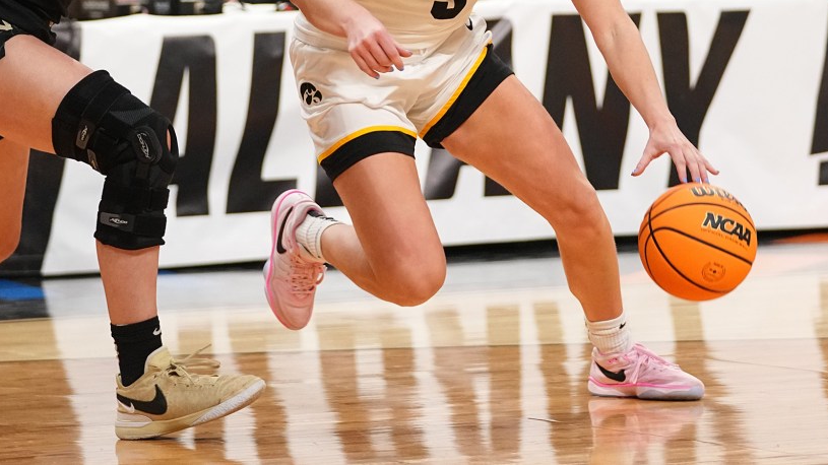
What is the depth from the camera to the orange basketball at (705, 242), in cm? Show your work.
Edge pixels: (638, 242), (757, 242)
Physical size across the line of sight ≈ 29.8 cm
Apparent size = 757 − 638 = 119 px
Focal length ≈ 3160 px
Distance from the camera = focal length × physical size ÷ apparent size = 3160 × 29.8 ÷ 119 = 791.3 cm
